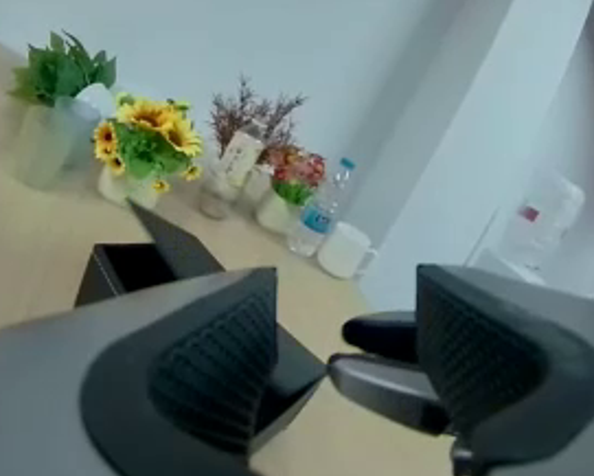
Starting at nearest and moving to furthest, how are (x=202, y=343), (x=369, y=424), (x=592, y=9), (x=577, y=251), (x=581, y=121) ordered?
(x=202, y=343) < (x=369, y=424) < (x=592, y=9) < (x=581, y=121) < (x=577, y=251)

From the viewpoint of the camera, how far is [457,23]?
1.011 m

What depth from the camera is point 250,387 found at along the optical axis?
0.337 feet

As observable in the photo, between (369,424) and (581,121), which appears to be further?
(581,121)

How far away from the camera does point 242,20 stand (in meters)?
0.859

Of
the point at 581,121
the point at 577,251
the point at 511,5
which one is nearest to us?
the point at 511,5

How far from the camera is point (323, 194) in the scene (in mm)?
705

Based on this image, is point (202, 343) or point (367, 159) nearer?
point (202, 343)

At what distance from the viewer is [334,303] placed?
63.9 cm

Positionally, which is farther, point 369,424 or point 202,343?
point 369,424

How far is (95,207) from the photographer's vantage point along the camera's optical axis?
48.5 centimetres

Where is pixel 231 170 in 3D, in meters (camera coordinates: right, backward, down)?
(-0.126, -0.625, -0.124)

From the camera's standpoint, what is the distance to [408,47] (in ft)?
3.435

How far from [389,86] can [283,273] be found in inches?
34.04

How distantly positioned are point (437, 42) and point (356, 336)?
125.8 centimetres

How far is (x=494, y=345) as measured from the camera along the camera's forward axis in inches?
2.73

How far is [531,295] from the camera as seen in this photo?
0.071 meters

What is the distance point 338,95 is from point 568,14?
112.5cm

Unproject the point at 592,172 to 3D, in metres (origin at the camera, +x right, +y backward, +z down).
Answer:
(2.386, -2.063, -0.349)

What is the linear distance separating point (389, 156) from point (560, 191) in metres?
0.863

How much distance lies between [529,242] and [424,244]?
60.2 cm

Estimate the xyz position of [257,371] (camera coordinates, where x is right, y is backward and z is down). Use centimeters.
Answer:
(-1.2, -10.6, 4.1)

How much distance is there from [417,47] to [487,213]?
2.548ft
